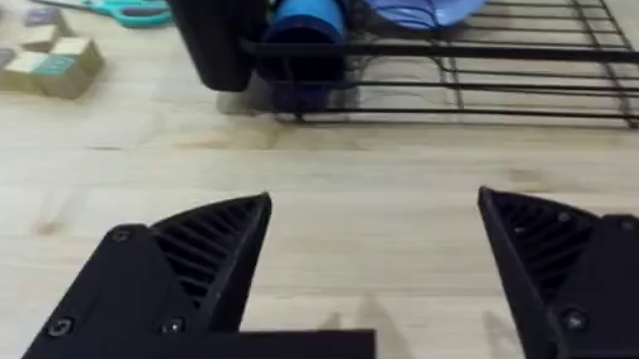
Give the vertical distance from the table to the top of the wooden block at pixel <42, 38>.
1.2 inches.

